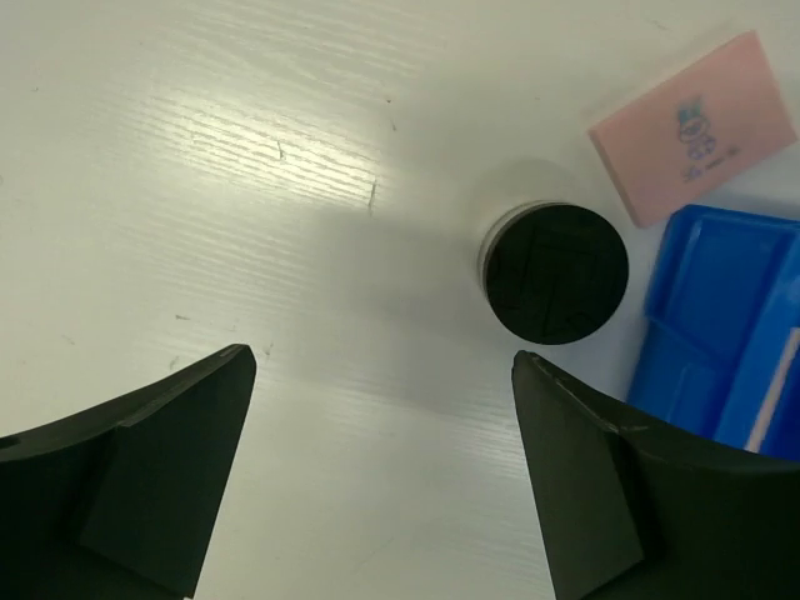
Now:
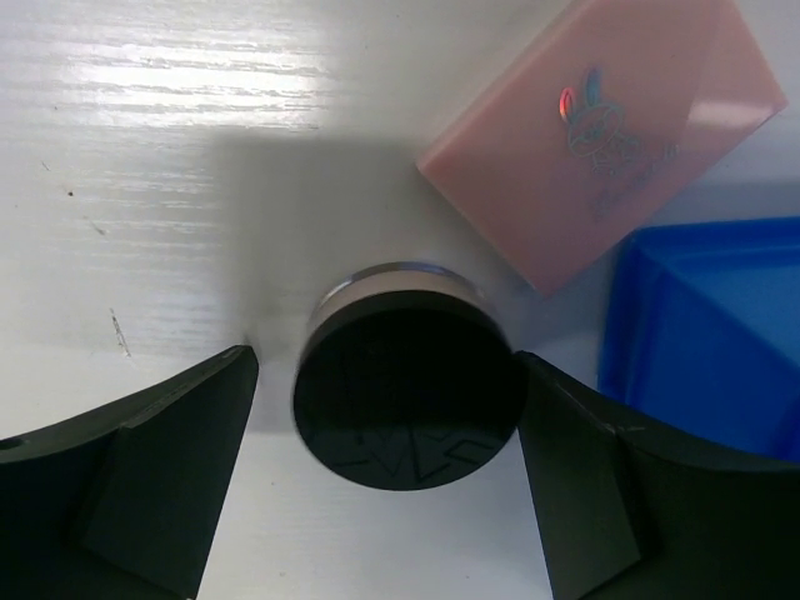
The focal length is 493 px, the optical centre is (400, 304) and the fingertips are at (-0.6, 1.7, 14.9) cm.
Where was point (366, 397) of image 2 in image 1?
[534, 258]
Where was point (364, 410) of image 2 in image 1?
[529, 268]
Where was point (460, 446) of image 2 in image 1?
[577, 317]
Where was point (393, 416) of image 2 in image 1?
[544, 277]
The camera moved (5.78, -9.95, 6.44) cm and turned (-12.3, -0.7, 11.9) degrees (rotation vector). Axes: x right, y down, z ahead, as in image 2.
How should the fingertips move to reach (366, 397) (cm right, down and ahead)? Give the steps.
In image 1: (534, 258)
Lens distortion: small
Without the rotation = (534, 258) rotated by (12.3, 0.7, -11.9) degrees = (523, 118)
Shift in y = 118 - 397 = -279 px
Pixels from centre = 118 - 304 = -186 px
Depth = (focal length * move down - pixels from centre * move ahead) / shift = (493 * (-9.95) - (-186) * 6.44) / (-279) = (-4905.35 - (-1197.84)) / (-279) = -3707.51 / (-279) = 13.3 cm
Right of the camera = (x - centre x) * depth / focal length = (366 - 400) * 13.3 / 493 = -0.9 cm
Down from the camera = (y - centre y) * depth / focal length = (397 - 304) * 13.3 / 493 = 2.5 cm
Offset = (right, down, depth) - fingertips = (-0.9, 2.5, 13.3) - (-0.6, 1.7, 14.9) = (-0.3, 0.8, -1.6) cm
Between the fingers? yes
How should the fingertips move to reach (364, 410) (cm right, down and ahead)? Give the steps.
In image 1: (529, 268)
Lens distortion: small
Without the rotation = (529, 268) rotated by (12.3, 0.7, -11.9) degrees = (519, 130)
Shift in y = 130 - 410 = -280 px
Pixels from centre = 130 - 304 = -174 px
Depth = (focal length * move down - pixels from centre * move ahead) / shift = (493 * (-9.95) - (-174) * 6.44) / (-280) = (-4905.35 - (-1120.56)) / (-280) = -3784.79 / (-280) = 13.5 cm
Right of the camera = (x - centre x) * depth / focal length = (364 - 400) * 13.5 / 493 = -1.0 cm
Down from the camera = (y - centre y) * depth / focal length = (410 - 304) * 13.5 / 493 = 2.9 cm
Offset = (right, down, depth) - fingertips = (-1.0, 2.9, 13.5) - (-0.6, 1.7, 14.9) = (-0.4, 1.2, -1.4) cm
Between the fingers? yes
